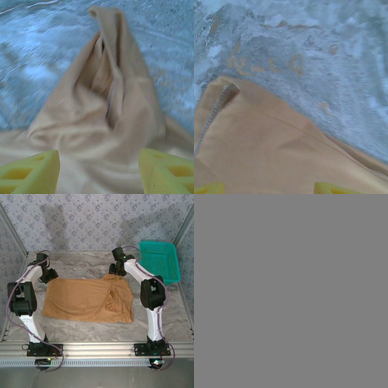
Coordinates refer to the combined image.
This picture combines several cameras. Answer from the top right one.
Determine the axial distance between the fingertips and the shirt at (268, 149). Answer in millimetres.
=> 61 mm.
